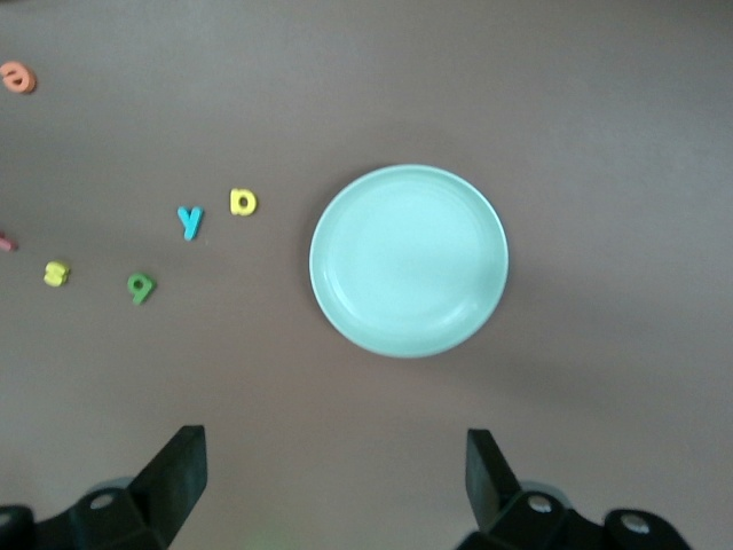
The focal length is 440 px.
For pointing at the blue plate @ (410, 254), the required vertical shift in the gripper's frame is up.
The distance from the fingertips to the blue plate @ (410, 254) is 31 centimeters.
